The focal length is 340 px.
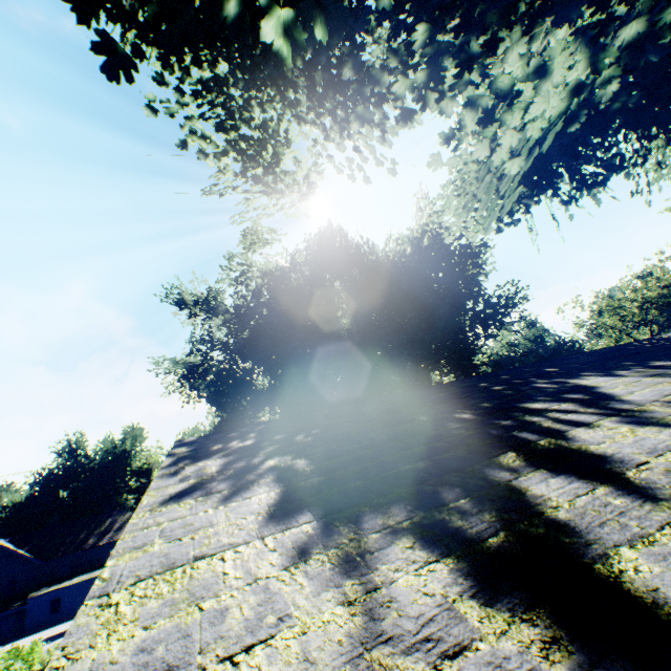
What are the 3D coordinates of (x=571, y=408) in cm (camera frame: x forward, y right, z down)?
(343, 242, 75)

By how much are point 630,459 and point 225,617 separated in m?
2.23

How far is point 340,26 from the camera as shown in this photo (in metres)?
3.59

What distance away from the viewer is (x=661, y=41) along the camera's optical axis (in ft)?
10.8

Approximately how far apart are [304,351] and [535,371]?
18425mm

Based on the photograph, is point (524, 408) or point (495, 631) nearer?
point (495, 631)

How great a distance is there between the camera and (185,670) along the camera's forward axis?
0.99 metres

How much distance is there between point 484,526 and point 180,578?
1371mm

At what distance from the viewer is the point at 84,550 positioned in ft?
150

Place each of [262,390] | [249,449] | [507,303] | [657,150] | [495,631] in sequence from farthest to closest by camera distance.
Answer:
[262,390] → [507,303] → [657,150] → [249,449] → [495,631]

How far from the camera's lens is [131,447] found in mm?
64562

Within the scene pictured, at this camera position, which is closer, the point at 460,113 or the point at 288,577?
the point at 288,577

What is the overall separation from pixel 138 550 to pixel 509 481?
211 centimetres

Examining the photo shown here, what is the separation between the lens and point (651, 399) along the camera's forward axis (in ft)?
10.5

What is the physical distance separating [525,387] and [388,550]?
4.92 metres

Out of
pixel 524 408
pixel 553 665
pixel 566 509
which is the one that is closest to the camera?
pixel 553 665

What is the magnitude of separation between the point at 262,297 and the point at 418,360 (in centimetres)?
1236

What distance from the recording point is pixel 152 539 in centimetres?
197

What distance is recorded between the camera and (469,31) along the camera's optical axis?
3654mm

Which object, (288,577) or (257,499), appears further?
(257,499)

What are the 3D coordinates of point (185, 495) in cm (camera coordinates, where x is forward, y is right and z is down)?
(274, -123, 131)

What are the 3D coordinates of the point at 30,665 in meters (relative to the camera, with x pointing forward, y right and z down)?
(15.79, -14.33, 15.52)

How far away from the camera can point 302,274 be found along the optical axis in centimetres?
2180
